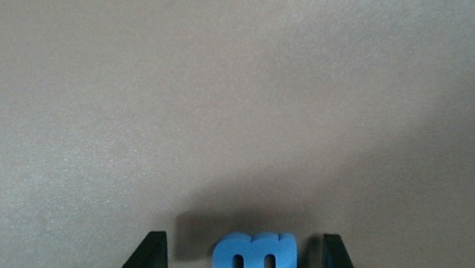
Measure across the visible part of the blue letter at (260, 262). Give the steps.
Physical size ≈ 3.6 cm
Endpoints: (212, 262), (297, 262)
Apparent size = 297 - 212 = 85 px
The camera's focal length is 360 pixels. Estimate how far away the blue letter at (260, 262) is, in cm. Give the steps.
Depth = focal length × physical size / apparent size = 360 × 3.6 / 85 = 15.2 cm
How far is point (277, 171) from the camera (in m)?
0.16
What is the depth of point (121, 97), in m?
0.16
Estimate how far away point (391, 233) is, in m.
0.16
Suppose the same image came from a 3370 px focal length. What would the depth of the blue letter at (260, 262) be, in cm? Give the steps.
Depth = focal length × physical size / apparent size = 3370 × 3.6 / 85 = 142.7 cm
